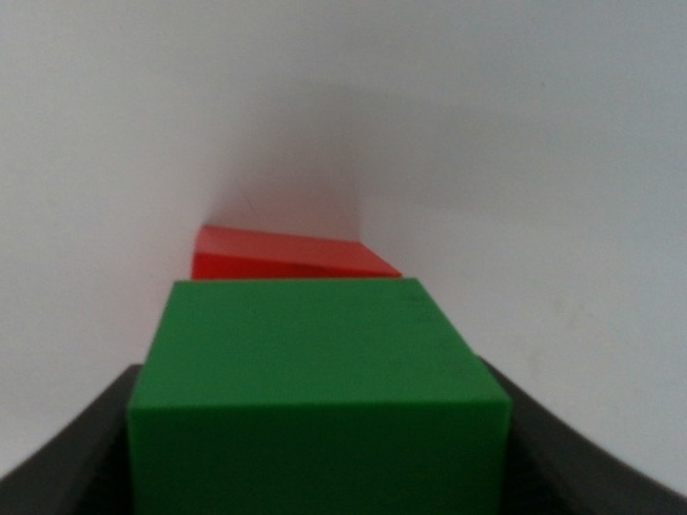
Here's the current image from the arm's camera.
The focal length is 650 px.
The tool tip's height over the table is 7.5 cm.
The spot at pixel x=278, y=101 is 0.0 cm above the table.
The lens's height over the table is 18.7 cm.
